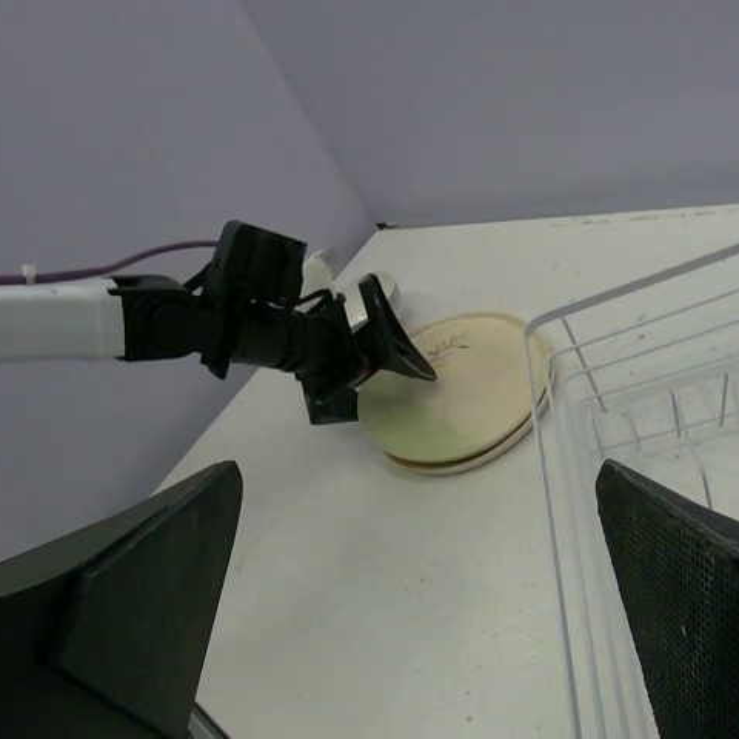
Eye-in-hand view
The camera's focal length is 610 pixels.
For the next grasp on the cream plate at pixel (450, 419), shift left or shift right? Answer in JSON.
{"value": "right"}
Along the approach vector, what's the offset from the TCP to the cream plate at pixel (450, 419) (centimetres)? Answer in JSON.
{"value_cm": 26.9}
